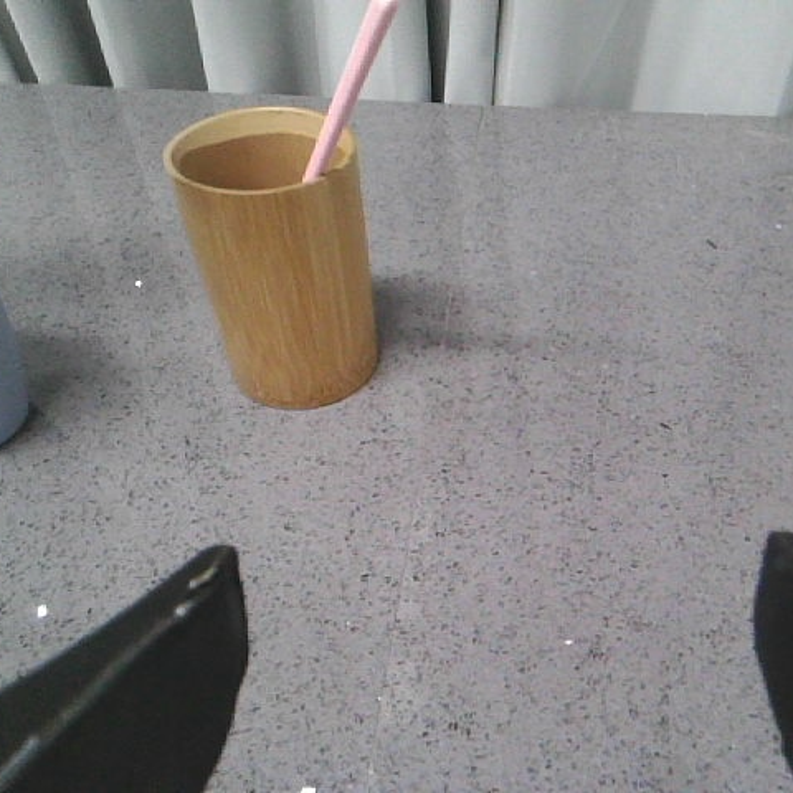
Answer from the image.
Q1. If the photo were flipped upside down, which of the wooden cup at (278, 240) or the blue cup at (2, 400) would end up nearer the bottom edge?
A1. the wooden cup

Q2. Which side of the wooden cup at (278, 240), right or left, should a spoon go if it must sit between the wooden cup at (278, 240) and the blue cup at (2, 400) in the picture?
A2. left

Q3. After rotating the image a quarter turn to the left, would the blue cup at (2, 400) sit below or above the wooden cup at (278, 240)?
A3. below

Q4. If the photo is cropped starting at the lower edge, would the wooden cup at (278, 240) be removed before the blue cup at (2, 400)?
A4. no

